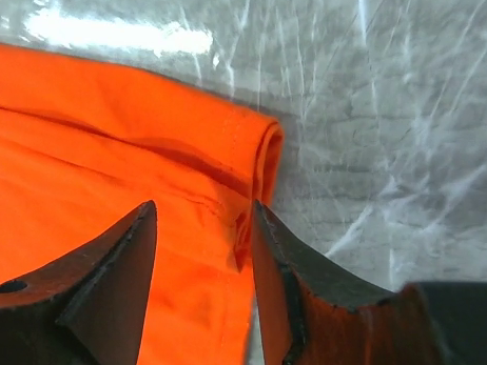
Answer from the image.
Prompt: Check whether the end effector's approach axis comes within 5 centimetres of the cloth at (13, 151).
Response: No

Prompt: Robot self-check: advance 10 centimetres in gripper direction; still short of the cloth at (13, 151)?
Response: No

